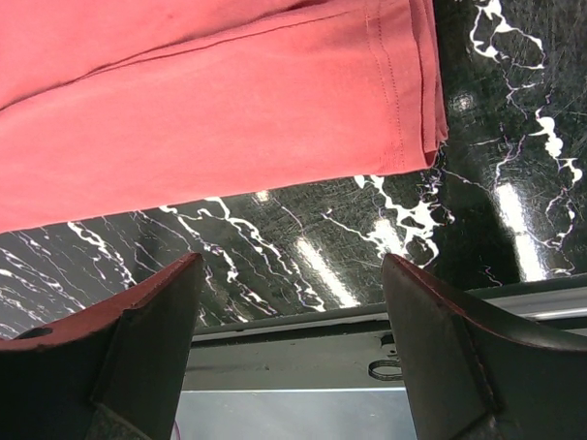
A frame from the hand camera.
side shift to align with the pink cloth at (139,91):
left: 10.1 cm
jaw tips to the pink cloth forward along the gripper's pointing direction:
14.2 cm
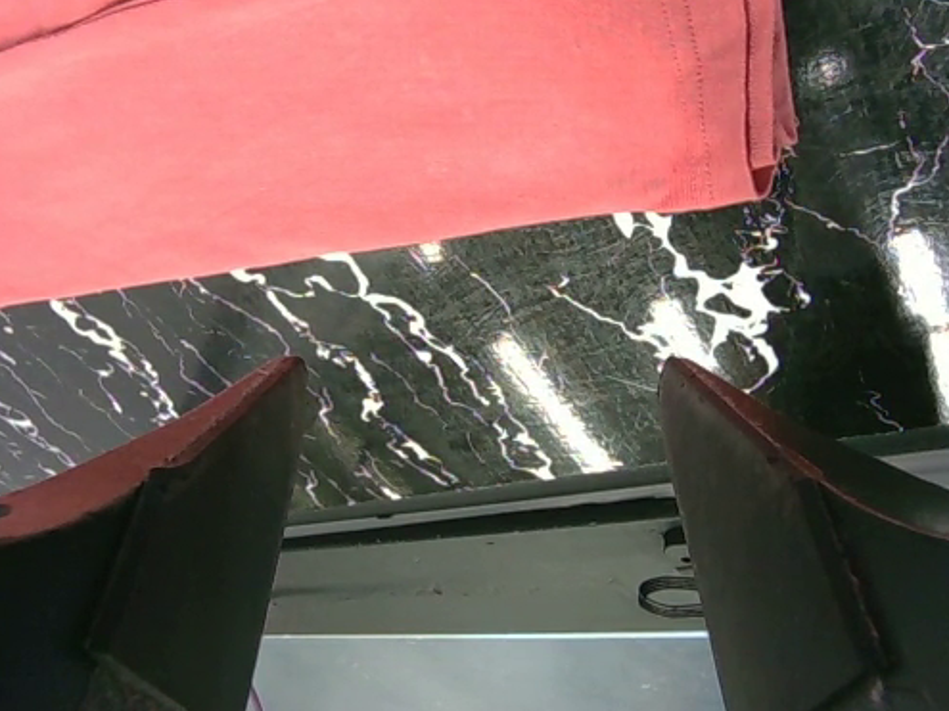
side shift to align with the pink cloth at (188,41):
left: 10.0 cm
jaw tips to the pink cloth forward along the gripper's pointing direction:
14.4 cm
